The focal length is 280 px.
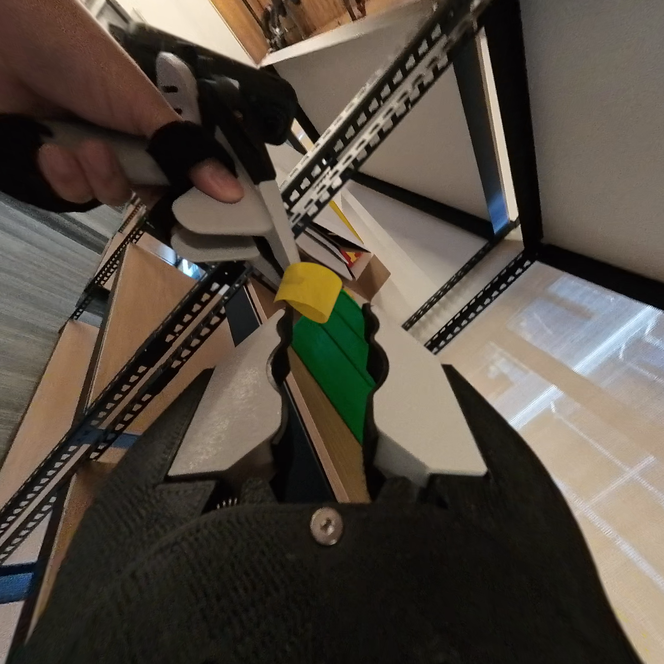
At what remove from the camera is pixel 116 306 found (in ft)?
3.309

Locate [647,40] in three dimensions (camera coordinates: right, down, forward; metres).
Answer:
(0.398, -0.367, 0.352)

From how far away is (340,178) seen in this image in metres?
0.472

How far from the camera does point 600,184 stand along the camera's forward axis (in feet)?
1.784

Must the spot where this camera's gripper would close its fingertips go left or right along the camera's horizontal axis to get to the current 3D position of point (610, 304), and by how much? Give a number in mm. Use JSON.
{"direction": "right", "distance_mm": 655}

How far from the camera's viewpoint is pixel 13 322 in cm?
140.6

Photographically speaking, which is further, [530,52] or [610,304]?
[610,304]

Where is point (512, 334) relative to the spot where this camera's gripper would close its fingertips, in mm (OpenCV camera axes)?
(491, 20, 605)

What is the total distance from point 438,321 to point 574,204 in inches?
16.93

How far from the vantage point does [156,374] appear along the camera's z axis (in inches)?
20.76

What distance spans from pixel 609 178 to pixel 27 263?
2732 millimetres

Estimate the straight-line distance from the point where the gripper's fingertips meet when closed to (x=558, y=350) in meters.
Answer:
0.764

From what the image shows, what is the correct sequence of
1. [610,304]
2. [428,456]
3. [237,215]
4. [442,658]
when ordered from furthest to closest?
[610,304]
[237,215]
[428,456]
[442,658]

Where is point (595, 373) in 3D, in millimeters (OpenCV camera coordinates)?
(583, 92, 617)

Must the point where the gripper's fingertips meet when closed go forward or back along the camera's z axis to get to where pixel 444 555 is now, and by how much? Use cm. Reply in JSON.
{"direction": "back", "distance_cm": 10.7}

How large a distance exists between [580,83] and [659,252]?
373mm

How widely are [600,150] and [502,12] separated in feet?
0.924

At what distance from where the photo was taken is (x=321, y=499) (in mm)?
216

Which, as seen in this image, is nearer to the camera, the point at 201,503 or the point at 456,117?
the point at 201,503

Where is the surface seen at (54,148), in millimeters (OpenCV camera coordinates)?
(-128, -84, 128)

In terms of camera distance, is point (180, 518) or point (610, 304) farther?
point (610, 304)

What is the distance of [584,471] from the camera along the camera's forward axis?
56.3 centimetres

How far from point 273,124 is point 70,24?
137 mm

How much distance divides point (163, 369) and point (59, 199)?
0.441m

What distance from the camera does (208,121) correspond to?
15.9cm

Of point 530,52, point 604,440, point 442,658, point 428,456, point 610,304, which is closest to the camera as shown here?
point 442,658

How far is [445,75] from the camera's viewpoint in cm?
61.6
